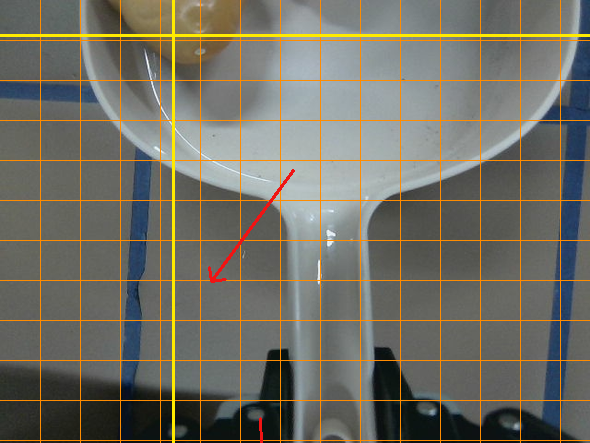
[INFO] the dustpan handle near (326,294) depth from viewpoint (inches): 6.2
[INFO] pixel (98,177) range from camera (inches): 10.0
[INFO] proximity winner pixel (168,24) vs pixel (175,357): pixel (168,24)
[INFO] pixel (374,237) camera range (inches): 9.4
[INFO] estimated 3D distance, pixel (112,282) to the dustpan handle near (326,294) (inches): 6.1
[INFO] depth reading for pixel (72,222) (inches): 10.0
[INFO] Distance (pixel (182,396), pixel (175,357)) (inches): 0.9
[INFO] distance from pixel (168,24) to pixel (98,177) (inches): 4.2
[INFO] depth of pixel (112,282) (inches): 10.0
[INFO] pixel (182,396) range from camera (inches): 9.9
